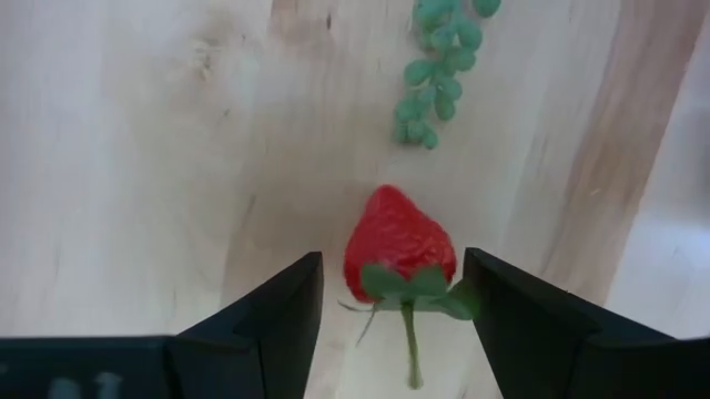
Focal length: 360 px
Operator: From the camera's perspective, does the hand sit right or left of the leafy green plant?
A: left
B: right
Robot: A
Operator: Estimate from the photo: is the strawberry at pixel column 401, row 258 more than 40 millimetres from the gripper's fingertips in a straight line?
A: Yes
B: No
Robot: B
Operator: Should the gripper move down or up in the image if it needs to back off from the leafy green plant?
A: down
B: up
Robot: A
